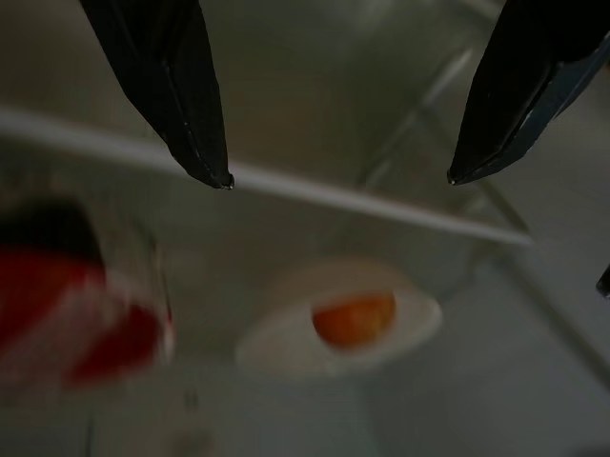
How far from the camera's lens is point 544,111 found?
0.244 ft

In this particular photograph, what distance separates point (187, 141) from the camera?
8.3 cm

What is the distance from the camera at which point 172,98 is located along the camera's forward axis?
72 mm

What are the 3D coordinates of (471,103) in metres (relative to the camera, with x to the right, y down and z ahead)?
(0.042, -0.034, 0.096)

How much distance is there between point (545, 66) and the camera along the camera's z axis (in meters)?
0.069

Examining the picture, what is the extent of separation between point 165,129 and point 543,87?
7.6cm

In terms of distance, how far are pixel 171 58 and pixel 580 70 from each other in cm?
7.3

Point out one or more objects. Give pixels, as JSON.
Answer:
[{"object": "fruit bowl", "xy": [354, 319]}]

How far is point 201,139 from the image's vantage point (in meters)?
0.085

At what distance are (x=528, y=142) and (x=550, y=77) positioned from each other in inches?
0.65

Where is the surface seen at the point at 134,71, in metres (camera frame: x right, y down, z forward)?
(-0.031, -0.030, 0.068)

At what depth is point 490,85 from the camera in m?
0.086

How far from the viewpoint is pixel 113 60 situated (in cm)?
6.7

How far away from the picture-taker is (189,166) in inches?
3.60
